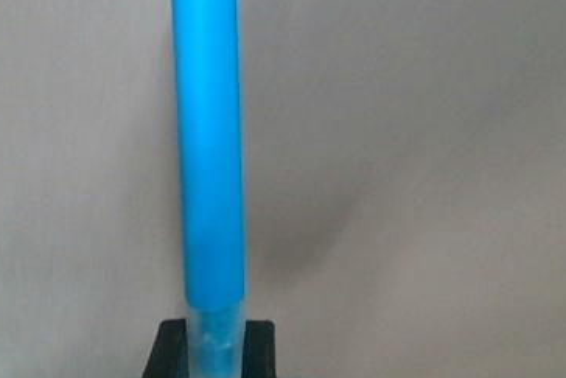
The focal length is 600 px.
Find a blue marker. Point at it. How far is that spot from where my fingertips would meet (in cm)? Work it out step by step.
Where the fingertips would meet: pixel (215, 353), depth ≈ 16.4 cm
Blue marker: pixel (207, 117), depth ≈ 12.7 cm
Ahead = object depth − fingertip depth = 12.7 − 16.4 = -3.7 cm
Right of the fingertips ≈ 0.1 cm
Down from the fingertips ≈ -6.3 cm
Straight-line distance = √(ahead² + right² + down²) = √((-3.7)² + 0.1² + (-6.3)²) = 7.3 cm
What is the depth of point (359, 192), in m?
0.199
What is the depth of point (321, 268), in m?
0.200
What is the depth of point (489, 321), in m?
0.208
